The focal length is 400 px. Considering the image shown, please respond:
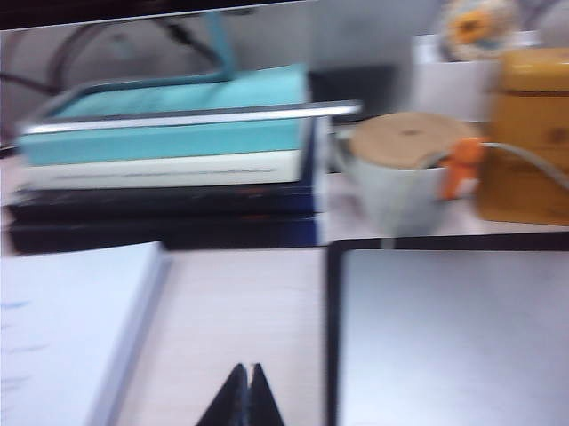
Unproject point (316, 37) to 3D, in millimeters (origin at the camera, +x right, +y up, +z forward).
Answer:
(33, 217, 506)

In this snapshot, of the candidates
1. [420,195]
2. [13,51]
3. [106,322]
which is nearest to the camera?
[106,322]

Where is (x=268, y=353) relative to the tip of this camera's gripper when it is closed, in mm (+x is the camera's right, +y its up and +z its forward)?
(-5, -54, 165)

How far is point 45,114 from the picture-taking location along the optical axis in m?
0.400

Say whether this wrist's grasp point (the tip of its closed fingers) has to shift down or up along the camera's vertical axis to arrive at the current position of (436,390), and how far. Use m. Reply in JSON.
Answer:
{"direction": "down", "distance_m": 0.061}

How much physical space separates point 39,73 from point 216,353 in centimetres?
48.1

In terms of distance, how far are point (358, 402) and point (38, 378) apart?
0.612 feet

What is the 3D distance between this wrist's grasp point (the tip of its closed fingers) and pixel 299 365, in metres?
0.166

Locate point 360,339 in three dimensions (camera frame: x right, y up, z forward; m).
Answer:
(0.045, -0.081, 0.257)

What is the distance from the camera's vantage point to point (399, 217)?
1.095ft

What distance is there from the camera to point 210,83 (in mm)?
453

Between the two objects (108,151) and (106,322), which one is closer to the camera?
(106,322)

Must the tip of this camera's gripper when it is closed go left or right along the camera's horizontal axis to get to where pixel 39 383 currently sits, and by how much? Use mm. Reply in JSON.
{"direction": "left", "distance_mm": 137}

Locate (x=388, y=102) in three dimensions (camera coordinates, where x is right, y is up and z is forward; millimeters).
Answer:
(132, 145, 537)

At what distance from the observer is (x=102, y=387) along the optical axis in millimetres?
231

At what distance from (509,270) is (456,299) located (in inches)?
2.14

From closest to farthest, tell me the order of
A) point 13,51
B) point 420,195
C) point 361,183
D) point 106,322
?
point 106,322, point 420,195, point 361,183, point 13,51

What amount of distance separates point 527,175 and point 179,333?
29.9 cm

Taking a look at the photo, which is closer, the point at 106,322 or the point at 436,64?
the point at 106,322

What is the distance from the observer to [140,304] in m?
0.291

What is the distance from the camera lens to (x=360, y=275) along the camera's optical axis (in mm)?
304

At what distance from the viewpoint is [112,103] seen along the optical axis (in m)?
0.422

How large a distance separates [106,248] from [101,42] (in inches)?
11.14

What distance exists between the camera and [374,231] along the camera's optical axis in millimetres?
360

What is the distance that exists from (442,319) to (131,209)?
26.8 cm

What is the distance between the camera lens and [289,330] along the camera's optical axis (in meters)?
0.275

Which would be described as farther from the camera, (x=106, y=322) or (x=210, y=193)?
(x=210, y=193)
